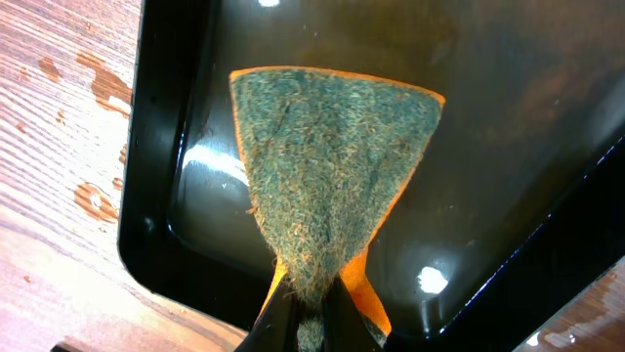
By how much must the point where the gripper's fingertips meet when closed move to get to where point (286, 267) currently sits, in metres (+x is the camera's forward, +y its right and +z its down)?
(-0.015, -0.006, -0.011)

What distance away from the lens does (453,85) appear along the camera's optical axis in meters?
0.131

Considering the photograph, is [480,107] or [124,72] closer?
[480,107]

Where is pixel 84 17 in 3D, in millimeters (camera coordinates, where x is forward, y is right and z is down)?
(149, -108, -76)

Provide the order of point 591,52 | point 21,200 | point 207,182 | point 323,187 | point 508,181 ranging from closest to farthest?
point 323,187
point 591,52
point 508,181
point 207,182
point 21,200

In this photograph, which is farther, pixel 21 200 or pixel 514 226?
pixel 21 200

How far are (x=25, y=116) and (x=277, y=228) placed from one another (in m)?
0.189

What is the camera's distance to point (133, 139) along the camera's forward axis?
0.125 m

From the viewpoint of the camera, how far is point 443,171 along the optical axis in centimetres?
14.7

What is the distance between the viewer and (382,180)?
0.087 m

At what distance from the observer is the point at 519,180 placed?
5.59 inches

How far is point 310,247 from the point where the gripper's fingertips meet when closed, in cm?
2.3

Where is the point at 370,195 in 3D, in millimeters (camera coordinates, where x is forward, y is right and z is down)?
(86, 16, 5)

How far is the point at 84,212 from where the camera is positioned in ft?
0.669

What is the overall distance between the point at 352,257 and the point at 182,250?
13.3 cm

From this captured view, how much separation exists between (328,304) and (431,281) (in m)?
0.120

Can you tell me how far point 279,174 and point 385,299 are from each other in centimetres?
13.5

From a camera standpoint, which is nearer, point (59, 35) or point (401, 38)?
point (401, 38)

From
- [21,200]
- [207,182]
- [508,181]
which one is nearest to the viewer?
[508,181]

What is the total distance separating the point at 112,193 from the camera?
0.633 feet

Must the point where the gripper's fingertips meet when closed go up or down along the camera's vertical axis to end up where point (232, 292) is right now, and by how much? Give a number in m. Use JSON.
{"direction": "down", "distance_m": 0.030}

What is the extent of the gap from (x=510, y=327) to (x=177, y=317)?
0.215 meters

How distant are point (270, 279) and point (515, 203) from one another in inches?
5.34

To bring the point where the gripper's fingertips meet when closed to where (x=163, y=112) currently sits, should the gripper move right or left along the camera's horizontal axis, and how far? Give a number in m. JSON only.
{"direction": "left", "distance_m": 0.063}

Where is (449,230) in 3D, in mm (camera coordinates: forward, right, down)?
(159, 69, 27)

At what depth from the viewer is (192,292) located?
0.165m

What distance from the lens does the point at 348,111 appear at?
8.5 centimetres
